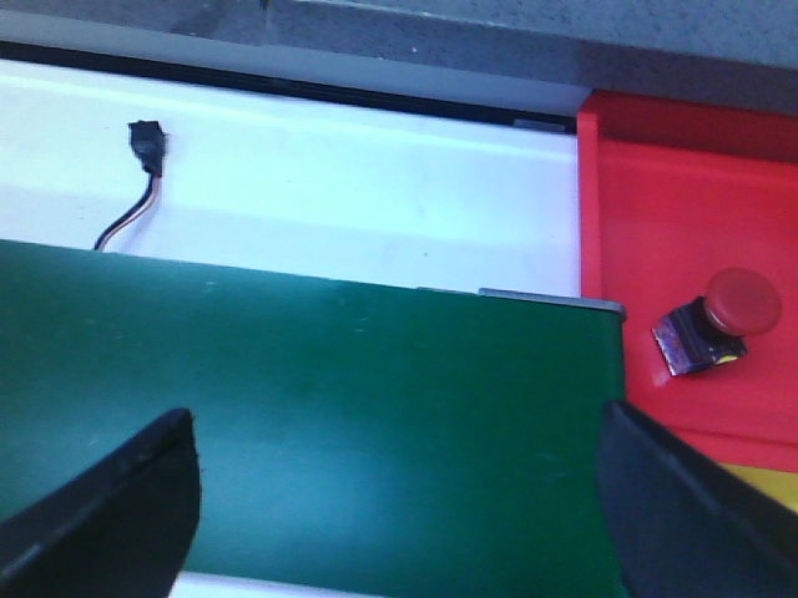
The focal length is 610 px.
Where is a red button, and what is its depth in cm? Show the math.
Position in the image: (743, 304)
Opposite edges: (706, 302), (779, 302)
Size in pixels = 779 − 706 = 73 px
True size ≈ 3.6 cm
Distance from the camera = focal length × true size ÷ size in pixels = 610 × 3.6 ÷ 73 = 30.1 cm
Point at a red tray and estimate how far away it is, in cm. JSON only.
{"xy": [688, 186], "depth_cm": 44.5}
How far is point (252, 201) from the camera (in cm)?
42.1
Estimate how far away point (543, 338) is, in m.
0.32
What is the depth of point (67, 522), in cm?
7.5
